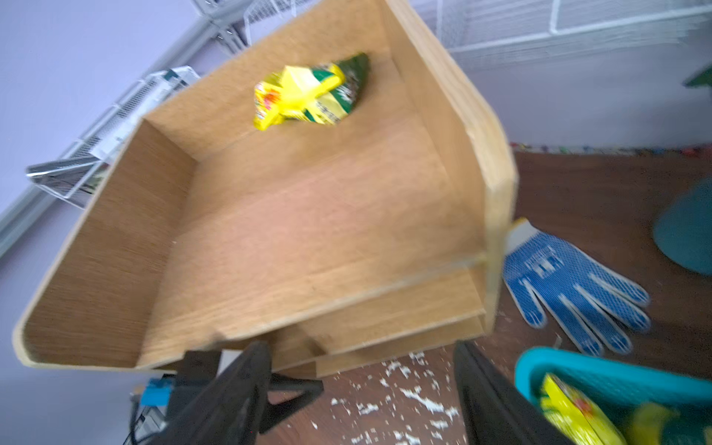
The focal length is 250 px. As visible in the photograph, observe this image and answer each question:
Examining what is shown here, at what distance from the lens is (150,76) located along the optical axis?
506 mm

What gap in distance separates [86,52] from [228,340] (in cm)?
59.6

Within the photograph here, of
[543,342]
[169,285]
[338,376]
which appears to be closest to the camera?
[169,285]

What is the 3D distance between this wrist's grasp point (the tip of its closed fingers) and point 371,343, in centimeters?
22.1

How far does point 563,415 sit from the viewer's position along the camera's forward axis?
25.9 cm

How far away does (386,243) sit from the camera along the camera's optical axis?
0.592 ft

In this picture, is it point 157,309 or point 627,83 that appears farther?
point 627,83

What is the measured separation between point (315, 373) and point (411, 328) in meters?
0.260

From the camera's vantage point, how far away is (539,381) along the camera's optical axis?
287mm

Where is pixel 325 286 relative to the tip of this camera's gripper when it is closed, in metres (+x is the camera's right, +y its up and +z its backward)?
(-0.023, 0.004, -0.089)

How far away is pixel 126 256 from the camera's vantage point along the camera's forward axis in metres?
0.242

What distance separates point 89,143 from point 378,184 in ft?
1.836

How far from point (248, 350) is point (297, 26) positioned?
0.292 m

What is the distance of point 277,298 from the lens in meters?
0.195

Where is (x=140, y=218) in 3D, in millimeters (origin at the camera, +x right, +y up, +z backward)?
(-229, 0, -265)

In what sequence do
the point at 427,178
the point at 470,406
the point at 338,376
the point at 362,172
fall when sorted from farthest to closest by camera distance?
the point at 338,376, the point at 362,172, the point at 427,178, the point at 470,406

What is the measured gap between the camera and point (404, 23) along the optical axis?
162 millimetres

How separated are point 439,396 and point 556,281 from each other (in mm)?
249

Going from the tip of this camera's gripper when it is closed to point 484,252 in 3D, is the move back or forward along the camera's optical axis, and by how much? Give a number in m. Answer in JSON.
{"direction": "forward", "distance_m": 0.058}

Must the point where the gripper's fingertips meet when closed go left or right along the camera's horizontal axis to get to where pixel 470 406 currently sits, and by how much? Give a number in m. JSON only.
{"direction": "right", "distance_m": 0.038}

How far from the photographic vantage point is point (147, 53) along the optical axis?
1.719 ft

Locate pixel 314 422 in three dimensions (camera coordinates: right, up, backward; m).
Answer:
(-0.073, -0.333, -0.435)

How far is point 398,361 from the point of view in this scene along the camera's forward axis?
430mm

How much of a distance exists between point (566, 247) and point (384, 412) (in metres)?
0.390

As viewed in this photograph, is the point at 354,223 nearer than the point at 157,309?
Yes

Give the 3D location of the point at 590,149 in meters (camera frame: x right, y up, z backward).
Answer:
(0.448, 0.123, -0.476)

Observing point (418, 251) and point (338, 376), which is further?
point (338, 376)
